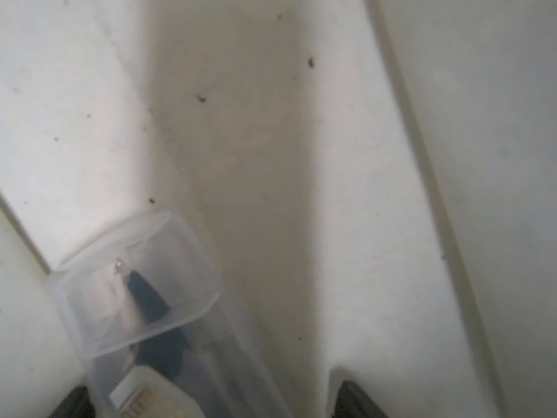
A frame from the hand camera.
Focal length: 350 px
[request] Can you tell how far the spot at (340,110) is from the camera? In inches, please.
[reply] Estimated at 3.9 inches.
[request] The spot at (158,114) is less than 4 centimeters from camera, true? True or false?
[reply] false
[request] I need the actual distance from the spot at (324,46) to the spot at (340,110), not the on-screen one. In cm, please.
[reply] Around 1.6 centimeters, point to point.
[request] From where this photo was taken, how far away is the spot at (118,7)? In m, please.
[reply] That's 0.078 meters.
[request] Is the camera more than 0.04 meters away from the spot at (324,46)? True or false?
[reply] true
